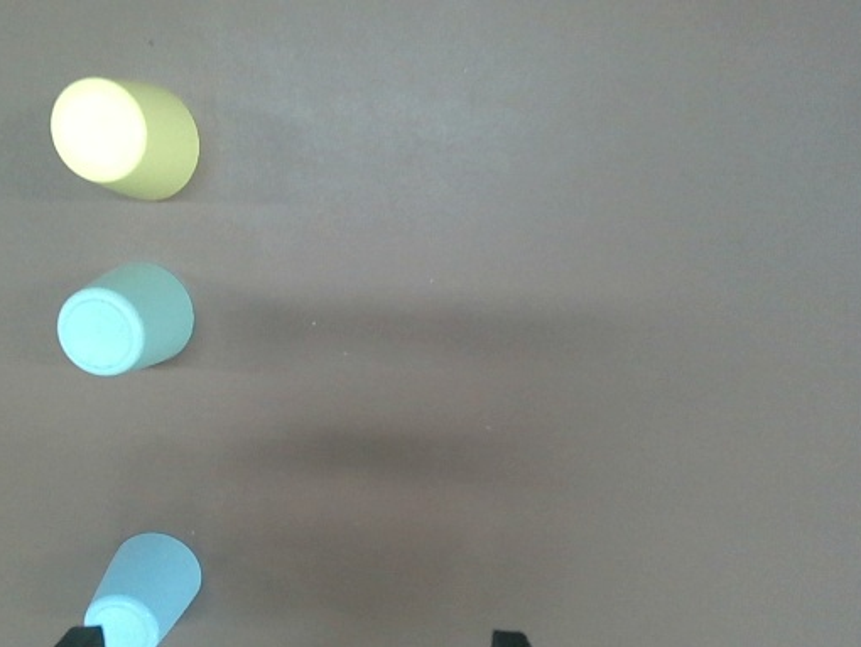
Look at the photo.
Operator: How wide must the gripper open to fit around the light blue cup seen at (129, 321)?
Robot: 2.6 inches
Operator: how wide would u say the yellow cup seen at (125, 135) is
Robot: 3.8 inches
Operator: Could you estimate how far the light blue cup seen at (129, 321) is from the camera?
Robot: 15.9 inches
Operator: Give me the depth of the yellow cup seen at (125, 135).
Robot: 14.7 inches
